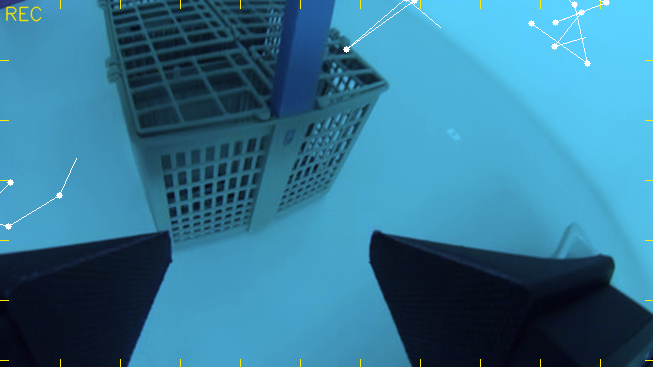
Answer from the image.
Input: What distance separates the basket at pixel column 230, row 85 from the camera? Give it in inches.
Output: around 6.1 inches
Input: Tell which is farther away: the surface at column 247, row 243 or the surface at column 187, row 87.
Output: the surface at column 247, row 243
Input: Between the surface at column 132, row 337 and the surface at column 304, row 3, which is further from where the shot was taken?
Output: the surface at column 304, row 3
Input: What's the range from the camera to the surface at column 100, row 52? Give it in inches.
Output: around 12.1 inches
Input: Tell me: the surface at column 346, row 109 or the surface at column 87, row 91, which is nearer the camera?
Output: the surface at column 346, row 109
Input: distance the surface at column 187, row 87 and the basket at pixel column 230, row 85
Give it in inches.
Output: around 0.9 inches
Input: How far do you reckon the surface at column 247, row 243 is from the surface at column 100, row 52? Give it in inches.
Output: around 12.0 inches
